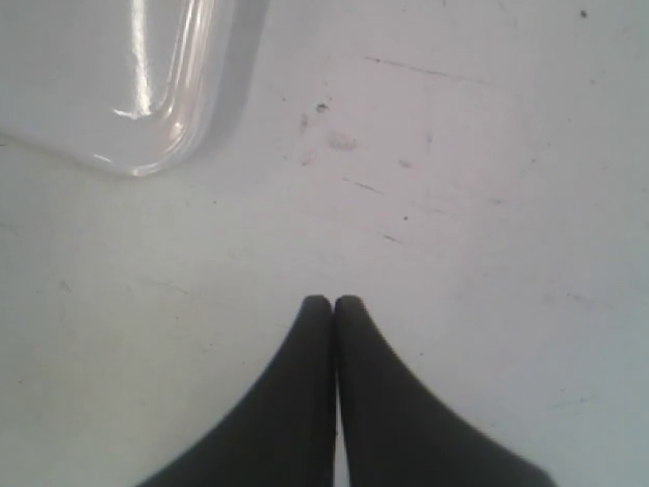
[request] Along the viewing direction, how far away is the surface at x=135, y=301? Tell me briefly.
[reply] The camera is 20.6 cm from the surface at x=135, y=301.
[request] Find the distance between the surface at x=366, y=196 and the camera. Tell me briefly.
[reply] I'd estimate 17.4 cm.
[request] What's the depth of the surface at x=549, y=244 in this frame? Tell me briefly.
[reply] About 16.6 cm from the camera.
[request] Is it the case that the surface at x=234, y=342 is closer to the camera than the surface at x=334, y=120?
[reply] No.
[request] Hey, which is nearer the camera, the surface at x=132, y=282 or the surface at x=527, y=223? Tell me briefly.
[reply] The nearer one is the surface at x=527, y=223.
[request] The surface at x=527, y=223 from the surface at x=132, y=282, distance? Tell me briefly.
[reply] Around 14.8 cm, point to point.
